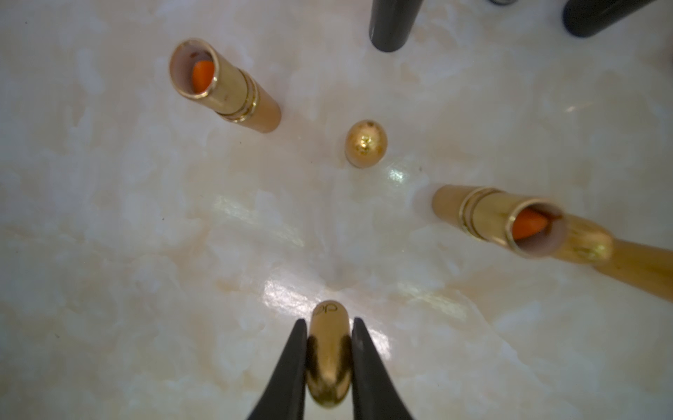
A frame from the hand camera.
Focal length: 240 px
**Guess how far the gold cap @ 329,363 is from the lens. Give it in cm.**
It's roughly 8 cm from the lens.

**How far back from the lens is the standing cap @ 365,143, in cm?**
Maybe 9 cm.

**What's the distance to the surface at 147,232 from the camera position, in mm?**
Roughly 140 mm.

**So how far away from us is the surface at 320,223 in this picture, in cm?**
The surface at 320,223 sits about 13 cm away.

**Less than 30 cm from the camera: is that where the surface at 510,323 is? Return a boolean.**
True

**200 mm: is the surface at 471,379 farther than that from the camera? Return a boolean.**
False

